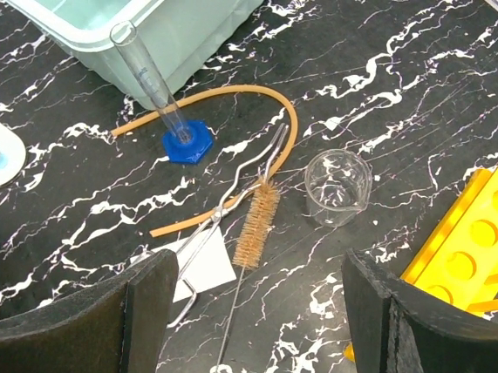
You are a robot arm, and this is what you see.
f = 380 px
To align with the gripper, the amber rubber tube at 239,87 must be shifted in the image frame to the right.
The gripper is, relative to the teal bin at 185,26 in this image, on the right.
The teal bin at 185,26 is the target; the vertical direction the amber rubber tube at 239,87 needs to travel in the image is up.
